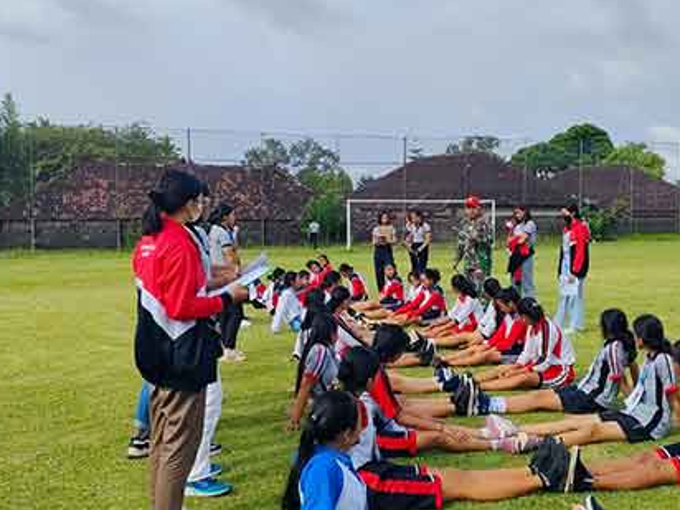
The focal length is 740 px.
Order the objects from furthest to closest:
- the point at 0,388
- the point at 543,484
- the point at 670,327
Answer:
1. the point at 670,327
2. the point at 0,388
3. the point at 543,484

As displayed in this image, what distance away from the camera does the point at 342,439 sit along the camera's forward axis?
3.44m

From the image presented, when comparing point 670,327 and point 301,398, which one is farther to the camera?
point 670,327

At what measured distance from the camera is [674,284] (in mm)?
17309

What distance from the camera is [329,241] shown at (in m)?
35.4

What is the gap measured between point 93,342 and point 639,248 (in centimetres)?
2826

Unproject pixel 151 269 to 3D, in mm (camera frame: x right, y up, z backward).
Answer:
(-1032, -88, -4267)

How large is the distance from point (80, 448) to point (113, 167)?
108ft

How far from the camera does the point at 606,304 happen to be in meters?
14.2

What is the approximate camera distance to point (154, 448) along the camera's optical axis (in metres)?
4.48

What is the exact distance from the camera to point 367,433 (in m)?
4.80

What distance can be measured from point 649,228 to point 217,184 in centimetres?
2474

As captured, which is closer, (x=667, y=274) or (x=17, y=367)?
(x=17, y=367)

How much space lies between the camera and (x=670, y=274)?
1996 centimetres

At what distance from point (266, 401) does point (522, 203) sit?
35447 mm

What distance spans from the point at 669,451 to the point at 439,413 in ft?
7.70

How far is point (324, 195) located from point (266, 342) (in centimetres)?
2630

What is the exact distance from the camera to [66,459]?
6.19 m

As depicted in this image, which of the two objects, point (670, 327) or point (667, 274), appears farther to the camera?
point (667, 274)

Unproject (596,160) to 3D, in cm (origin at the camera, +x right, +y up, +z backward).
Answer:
(1842, 679, -5211)

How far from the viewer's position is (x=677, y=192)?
4795 cm

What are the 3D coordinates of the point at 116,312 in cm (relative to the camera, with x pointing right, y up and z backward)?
(-430, -114, -1504)

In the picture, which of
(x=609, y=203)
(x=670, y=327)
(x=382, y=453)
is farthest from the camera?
(x=609, y=203)
